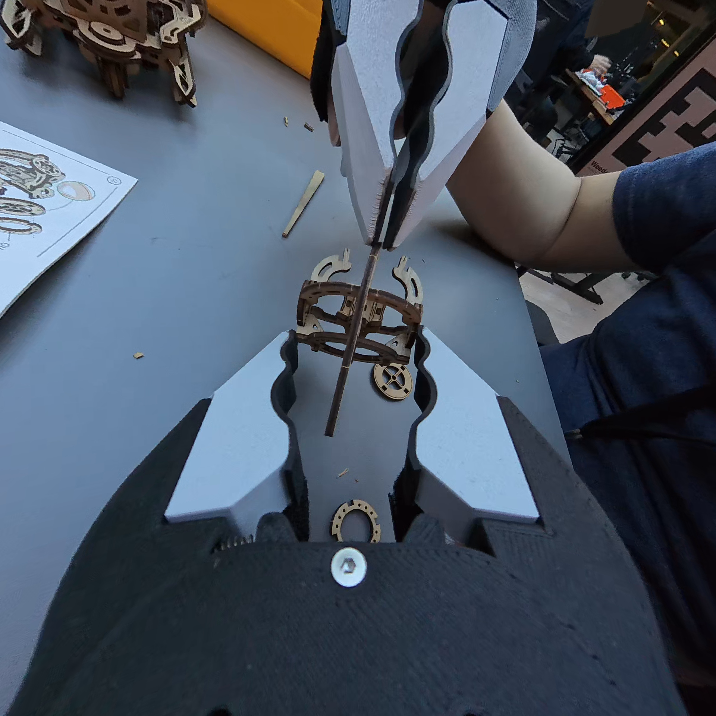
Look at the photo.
Prompt: Tell me the distance between the thin strip at [350, 348] and the spot at pixel [132, 130].
Response: The actual distance between the thin strip at [350, 348] and the spot at pixel [132, 130] is close to 22.1 centimeters.

Prompt: depth of the thin strip at [350, 348]
Response: The range from the camera to the thin strip at [350, 348] is 10.7 centimeters.

Prompt: The spot at pixel [293, 333] — depth?
Response: The estimated depth of the spot at pixel [293, 333] from the camera is 12.8 centimeters.

Prompt: Estimate how far from the lens the spot at pixel [101, 5] is.
Response: The distance between the camera and the spot at pixel [101, 5] comes out to 17.4 centimeters.

Prompt: Can you tell how far the spot at pixel [132, 130] is from the camera?
Response: The image puts the spot at pixel [132, 130] at a depth of 19.4 centimeters.

